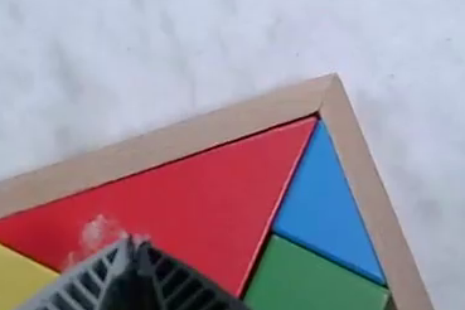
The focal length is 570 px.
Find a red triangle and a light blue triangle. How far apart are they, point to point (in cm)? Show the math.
Red triangle: pixel (206, 207), depth ≈ 14.5 cm
Light blue triangle: pixel (320, 219), depth ≈ 14.7 cm
Offset across the image ≈ 3.0 cm
Depth offset = 14.7 - 14.5 = 0.2 cm
Total distance = √(offset across the image² + depth offset²) = √(3.0² + 0.2²) = 3.0 cm
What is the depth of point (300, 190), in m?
0.148
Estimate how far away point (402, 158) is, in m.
0.162
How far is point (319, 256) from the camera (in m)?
0.144
